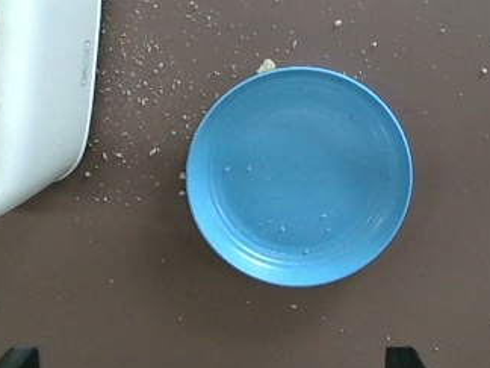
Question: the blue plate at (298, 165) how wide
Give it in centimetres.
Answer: 19.6 cm

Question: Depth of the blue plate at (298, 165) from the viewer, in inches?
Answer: 20.8 in

